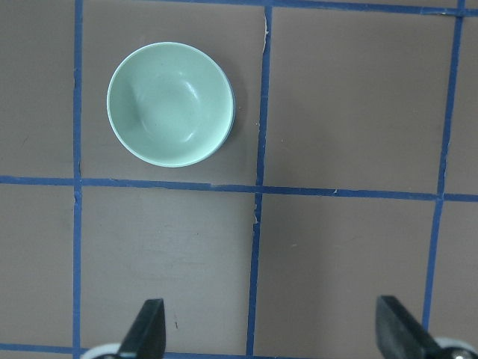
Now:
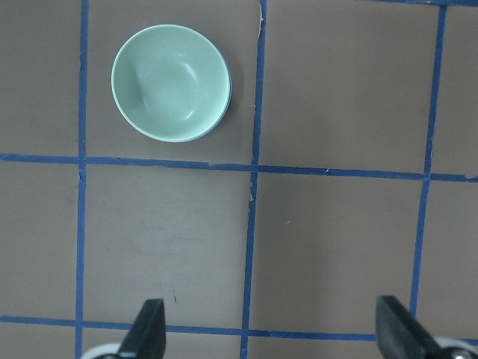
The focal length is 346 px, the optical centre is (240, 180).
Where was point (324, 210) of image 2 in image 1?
[332, 233]
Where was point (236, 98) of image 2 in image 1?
[240, 116]
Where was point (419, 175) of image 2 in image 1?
[432, 195]
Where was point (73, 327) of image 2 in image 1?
[71, 355]
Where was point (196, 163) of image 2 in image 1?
[198, 184]
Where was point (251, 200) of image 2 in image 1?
[255, 222]
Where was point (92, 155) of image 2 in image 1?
[88, 176]
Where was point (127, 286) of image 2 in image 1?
[126, 312]
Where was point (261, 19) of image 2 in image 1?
[266, 32]
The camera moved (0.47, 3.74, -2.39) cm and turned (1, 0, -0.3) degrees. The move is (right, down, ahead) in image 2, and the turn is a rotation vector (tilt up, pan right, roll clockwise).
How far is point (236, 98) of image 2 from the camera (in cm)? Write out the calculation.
In image 1: (240, 116)
Lens distortion: small
Corrected for the turn = (240, 116) rotated by (-1, 0, 0.3) degrees = (240, 122)
Parallax in y = 122 − 98 = 24 px
Pixels from centre = 122 − 180 = -58 px
Depth = (focal length × move down − pixels from centre × move ahead) ÷ parallax = (346 × 3.74 − (-58) × (-2.39)) ÷ 24 = (1294.04 − 138.62) ÷ 24 = 1155.42 ÷ 24 = 48.1 cm
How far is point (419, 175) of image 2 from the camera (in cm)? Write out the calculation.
In image 1: (432, 195)
Lens distortion: small
Corrected for the turn = (432, 195) rotated by (-1, 0, 0.3) degrees = (432, 202)
Parallax in y = 202 − 175 = 27 px
Pixels from centre = 202 − 180 = 22 px
Depth = (focal length × move down − pixels from centre × move ahead) ÷ parallax = (346 × 3.74 − 22 × (-2.39)) ÷ 27 = (1294.04 − (-52.58)) ÷ 27 = 1346.62 ÷ 27 = 49.9 cm
